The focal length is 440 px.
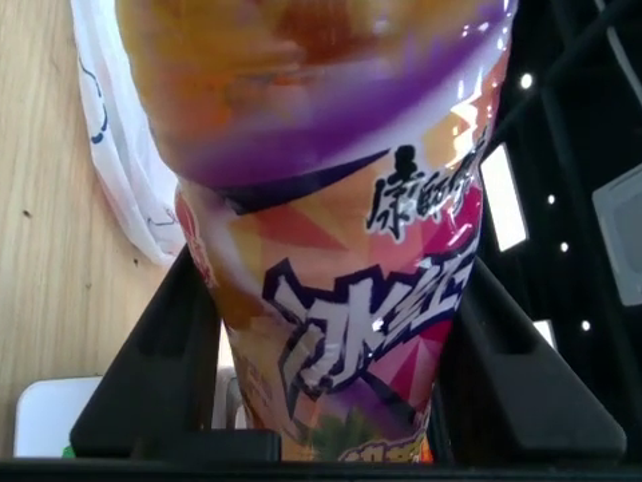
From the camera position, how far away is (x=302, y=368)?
83 millimetres

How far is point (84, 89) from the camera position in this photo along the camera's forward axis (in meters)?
0.161

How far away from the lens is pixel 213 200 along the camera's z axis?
6.9cm

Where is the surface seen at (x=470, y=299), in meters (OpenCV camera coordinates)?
(0.031, 0.012, 0.094)

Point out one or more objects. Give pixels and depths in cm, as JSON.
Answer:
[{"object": "bottle", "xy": [344, 201], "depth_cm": 6.5}]

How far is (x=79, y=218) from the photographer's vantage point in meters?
0.167

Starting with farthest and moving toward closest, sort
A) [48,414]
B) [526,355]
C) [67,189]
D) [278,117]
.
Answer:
[67,189]
[48,414]
[526,355]
[278,117]

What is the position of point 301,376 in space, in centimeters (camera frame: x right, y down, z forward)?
(-0.4, 2.6, 8.4)

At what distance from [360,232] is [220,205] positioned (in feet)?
0.074

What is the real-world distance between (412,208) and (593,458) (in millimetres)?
45

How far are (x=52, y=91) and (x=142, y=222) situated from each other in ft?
0.228

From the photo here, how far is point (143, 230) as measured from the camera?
20.6cm

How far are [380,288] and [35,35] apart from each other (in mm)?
151

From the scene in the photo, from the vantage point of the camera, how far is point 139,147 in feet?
0.606

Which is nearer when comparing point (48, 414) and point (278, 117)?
point (278, 117)

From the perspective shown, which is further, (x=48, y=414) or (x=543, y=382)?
(x=48, y=414)

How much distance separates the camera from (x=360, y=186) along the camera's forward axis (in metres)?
0.064

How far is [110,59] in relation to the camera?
0.160 metres
